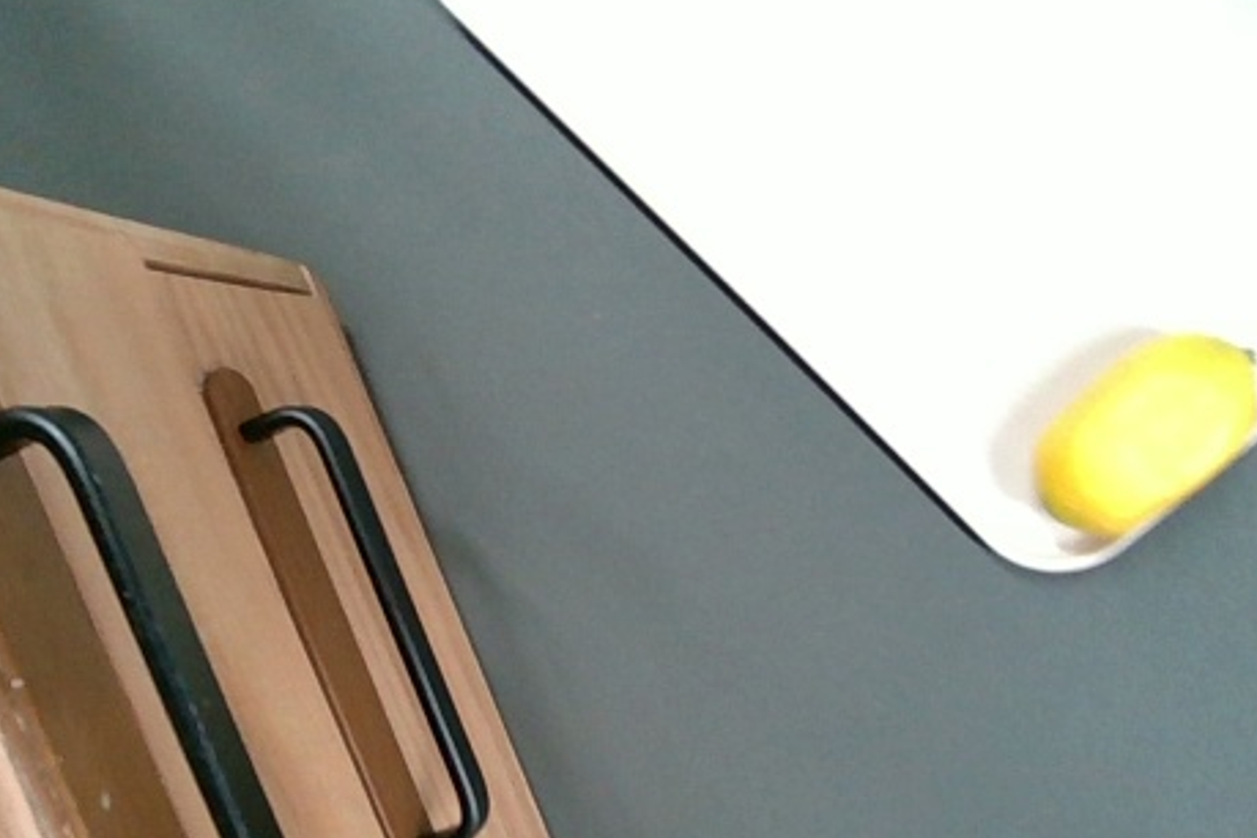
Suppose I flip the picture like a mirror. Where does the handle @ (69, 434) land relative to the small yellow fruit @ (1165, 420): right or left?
right
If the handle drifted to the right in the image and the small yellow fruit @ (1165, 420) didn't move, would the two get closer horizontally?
yes
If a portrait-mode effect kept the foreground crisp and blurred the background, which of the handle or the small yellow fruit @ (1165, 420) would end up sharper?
the handle
